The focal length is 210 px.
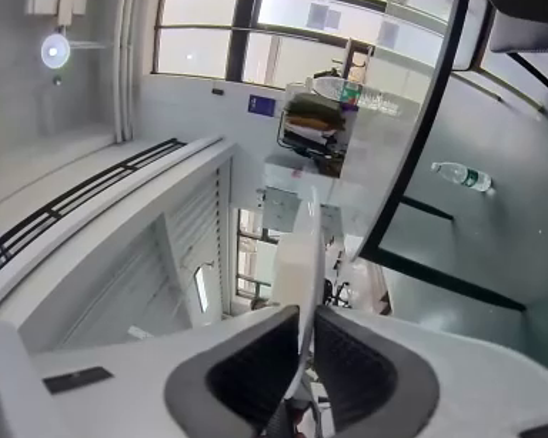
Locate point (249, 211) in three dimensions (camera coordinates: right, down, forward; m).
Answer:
(-0.582, -0.163, 5.039)

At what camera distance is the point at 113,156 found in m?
3.51

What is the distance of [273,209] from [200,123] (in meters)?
2.21

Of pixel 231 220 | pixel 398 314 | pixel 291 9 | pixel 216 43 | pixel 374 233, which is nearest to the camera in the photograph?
pixel 374 233

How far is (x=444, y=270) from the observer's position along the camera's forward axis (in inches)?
41.06

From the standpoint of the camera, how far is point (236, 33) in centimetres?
314.6

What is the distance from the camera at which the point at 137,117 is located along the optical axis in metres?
4.16

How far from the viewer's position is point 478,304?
0.73 metres

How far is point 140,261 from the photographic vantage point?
108.94 inches

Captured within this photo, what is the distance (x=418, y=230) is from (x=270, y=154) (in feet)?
10.21

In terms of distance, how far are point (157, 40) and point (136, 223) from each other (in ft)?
13.43

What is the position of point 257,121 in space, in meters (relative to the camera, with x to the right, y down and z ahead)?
(-0.327, -1.748, 3.709)

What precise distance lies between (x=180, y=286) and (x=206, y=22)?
478.2 centimetres

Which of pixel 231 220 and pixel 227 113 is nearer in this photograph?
pixel 227 113

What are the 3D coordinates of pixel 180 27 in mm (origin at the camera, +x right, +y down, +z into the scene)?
(-1984, -3691, 3272)

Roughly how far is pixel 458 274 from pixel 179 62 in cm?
537.5

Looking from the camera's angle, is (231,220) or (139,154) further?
(231,220)

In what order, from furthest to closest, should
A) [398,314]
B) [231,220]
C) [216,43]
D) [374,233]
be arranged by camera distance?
[231,220] > [216,43] > [398,314] > [374,233]

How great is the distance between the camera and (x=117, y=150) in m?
3.72

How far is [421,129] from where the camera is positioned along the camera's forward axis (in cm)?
33.9

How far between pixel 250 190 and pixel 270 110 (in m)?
1.68

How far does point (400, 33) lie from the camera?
0.42 metres
